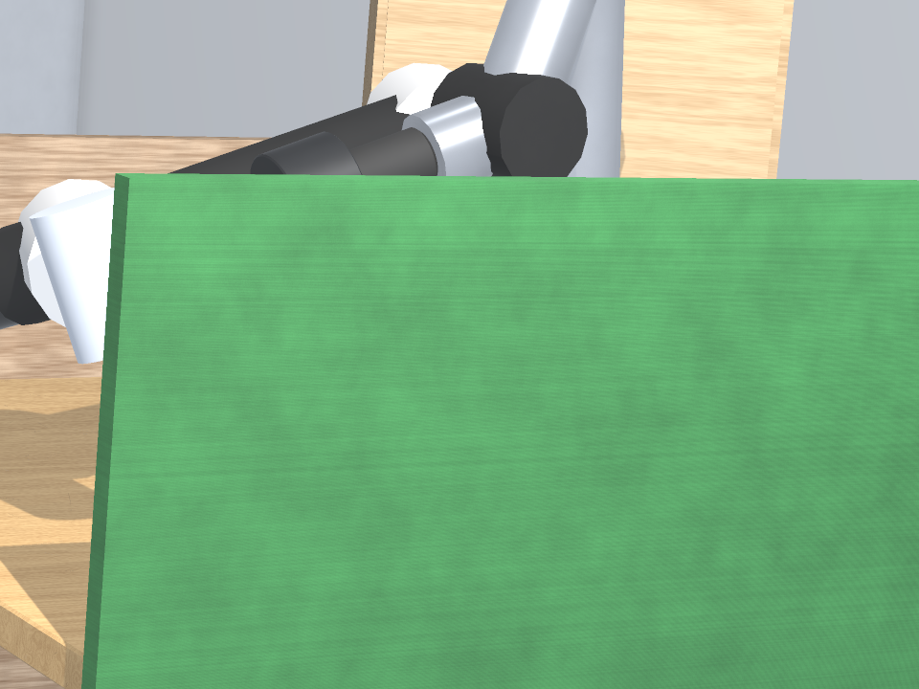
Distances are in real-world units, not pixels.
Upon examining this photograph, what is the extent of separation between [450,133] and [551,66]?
0.312 ft

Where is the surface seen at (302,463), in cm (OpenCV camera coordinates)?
(-9.7, 7.4, 218.0)

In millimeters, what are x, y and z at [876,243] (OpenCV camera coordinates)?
(281, -68, 2375)

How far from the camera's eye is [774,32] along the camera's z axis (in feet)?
9.696

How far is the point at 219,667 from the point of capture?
217.8cm

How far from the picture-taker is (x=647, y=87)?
9.705 feet

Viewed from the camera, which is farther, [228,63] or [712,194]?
[228,63]

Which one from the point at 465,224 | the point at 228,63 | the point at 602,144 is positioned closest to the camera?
the point at 465,224

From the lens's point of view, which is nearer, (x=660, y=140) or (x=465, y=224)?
(x=465, y=224)

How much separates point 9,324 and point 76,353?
199 millimetres

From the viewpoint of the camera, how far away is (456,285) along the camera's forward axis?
221.3 centimetres

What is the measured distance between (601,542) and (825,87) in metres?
4.224

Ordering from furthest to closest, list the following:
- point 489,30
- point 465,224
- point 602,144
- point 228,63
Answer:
point 228,63, point 489,30, point 602,144, point 465,224

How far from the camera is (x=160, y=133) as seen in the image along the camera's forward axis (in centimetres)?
734.8

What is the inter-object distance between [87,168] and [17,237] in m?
0.895

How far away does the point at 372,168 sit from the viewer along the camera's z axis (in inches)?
96.19

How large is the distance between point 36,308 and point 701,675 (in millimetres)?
548

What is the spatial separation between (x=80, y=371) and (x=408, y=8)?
67.7cm

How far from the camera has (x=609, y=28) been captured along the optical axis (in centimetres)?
255.7

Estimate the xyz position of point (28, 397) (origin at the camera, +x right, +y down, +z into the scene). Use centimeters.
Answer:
(-36.2, 4.5, 296.0)

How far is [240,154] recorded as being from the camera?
2.610m

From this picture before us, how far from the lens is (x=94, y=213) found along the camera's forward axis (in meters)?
2.340
